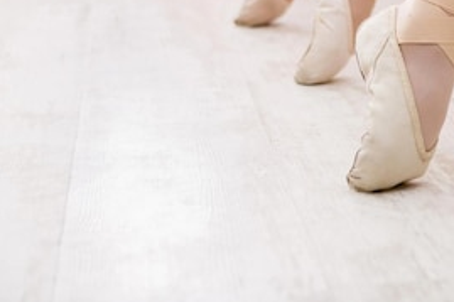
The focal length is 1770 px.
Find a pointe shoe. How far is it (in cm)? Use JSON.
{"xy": [387, 112], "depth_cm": 166.3}
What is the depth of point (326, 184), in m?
1.716
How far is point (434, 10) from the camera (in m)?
1.670
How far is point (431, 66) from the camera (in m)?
1.678
